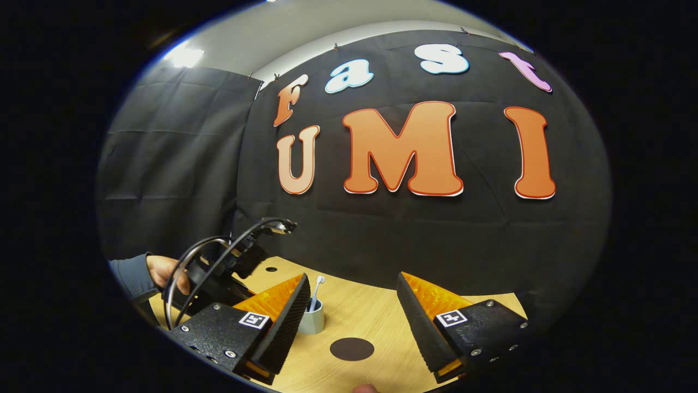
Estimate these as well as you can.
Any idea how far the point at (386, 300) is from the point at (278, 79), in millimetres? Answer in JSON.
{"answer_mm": 1404}

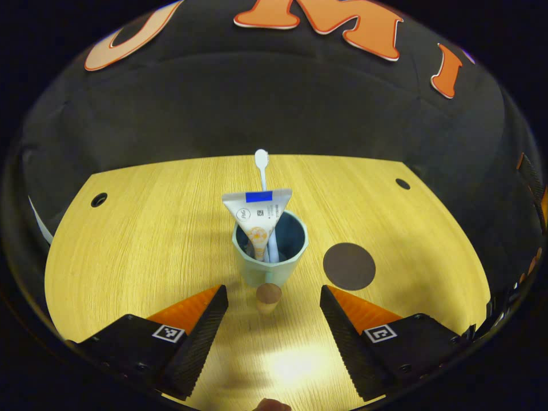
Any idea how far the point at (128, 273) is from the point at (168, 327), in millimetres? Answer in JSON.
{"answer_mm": 260}

